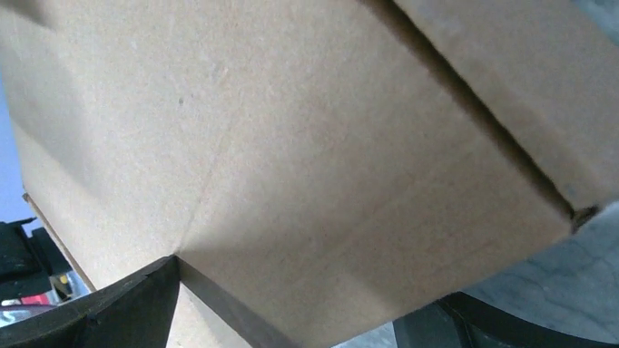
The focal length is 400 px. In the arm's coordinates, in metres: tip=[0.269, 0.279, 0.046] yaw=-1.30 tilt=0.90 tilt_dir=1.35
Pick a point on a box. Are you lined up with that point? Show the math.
Box: pixel (352, 149)
Where the gripper would land, going straight down: (284, 265)
Error right in the image ~ 0.056 m
Error up in the image ~ 0.066 m
Image right, in the arm's axes = (cos(yaw), sin(yaw)) = (cos(-1.30), sin(-1.30)) = (0.267, -0.964)
Image up, in the arm's axes = (-sin(yaw), cos(yaw)) = (0.964, 0.267)
Move = error right * image right + error up * image up = 0.056 * (0.267, -0.964) + 0.066 * (0.964, 0.267) = (0.079, -0.036) m
Goal = tip + move = (0.269, 0.279) + (0.079, -0.036) = (0.348, 0.243) m
Length of the move = sqrt(0.079**2 + (-0.036)**2) = 0.087 m
Lined up (within 0.02 m)? 0.087 >= 0.02, so no
